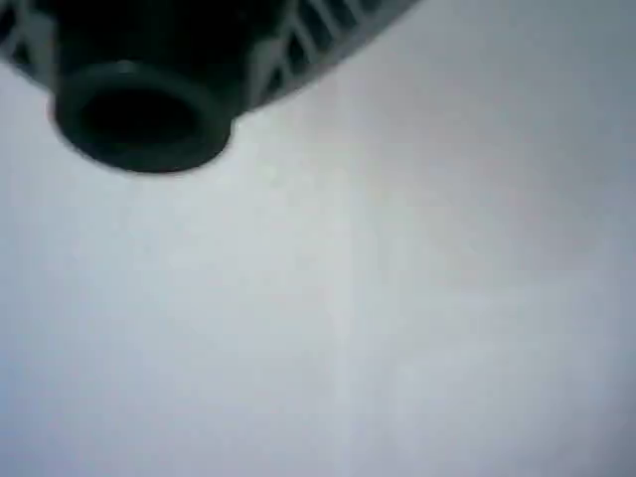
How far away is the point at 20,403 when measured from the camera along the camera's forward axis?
0.661 feet

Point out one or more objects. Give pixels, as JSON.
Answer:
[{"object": "sleeve", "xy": [140, 113]}]
